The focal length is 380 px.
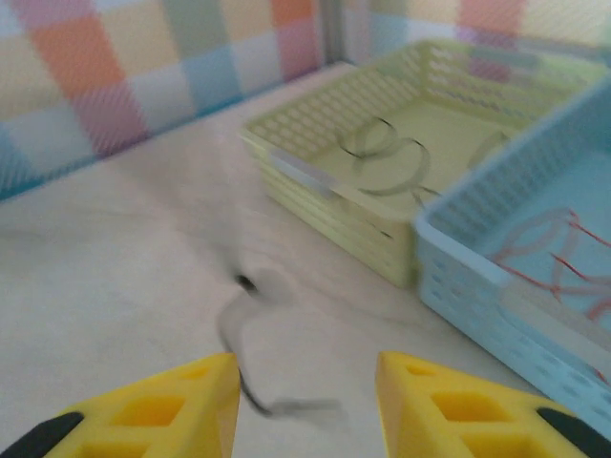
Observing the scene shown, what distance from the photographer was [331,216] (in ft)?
1.014

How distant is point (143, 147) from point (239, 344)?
0.378m

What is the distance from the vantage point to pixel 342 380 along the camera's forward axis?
0.247 metres

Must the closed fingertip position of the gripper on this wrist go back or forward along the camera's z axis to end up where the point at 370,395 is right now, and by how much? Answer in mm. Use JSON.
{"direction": "forward", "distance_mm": 144}

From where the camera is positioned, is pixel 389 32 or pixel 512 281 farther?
pixel 389 32

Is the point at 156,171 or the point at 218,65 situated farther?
the point at 218,65

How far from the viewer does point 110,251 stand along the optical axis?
37.9 centimetres

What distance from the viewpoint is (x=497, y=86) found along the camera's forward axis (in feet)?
1.388

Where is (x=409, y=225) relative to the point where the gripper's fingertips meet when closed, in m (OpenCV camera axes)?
(0.065, -0.038, 0.137)

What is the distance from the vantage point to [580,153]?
0.359 meters

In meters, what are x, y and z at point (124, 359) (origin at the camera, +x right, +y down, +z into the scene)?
(-0.134, 0.098, 0.282)

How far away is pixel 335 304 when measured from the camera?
0.292 m

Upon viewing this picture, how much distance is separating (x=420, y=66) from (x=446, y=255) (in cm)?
35.0

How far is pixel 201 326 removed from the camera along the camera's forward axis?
294 mm

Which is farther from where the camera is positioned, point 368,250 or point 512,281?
point 368,250

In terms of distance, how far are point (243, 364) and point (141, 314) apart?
10.7 centimetres

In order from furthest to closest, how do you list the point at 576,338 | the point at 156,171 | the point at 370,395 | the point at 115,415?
the point at 156,171, the point at 370,395, the point at 576,338, the point at 115,415

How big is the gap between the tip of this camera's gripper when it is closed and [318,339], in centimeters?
18.5

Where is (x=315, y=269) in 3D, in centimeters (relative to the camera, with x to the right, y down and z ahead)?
(1.2, 3.3, 32.1)

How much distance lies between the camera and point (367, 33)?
642 millimetres

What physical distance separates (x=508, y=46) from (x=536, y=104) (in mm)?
110

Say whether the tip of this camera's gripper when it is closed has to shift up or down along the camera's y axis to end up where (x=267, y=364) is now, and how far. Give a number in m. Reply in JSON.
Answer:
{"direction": "down", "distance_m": 0.059}

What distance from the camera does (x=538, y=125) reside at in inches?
11.04

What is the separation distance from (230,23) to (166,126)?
7.65 inches

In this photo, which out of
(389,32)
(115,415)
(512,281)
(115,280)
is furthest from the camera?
(389,32)

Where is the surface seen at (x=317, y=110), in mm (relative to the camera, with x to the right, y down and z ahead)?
(18, -131, 408)

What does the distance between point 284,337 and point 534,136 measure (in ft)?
0.778
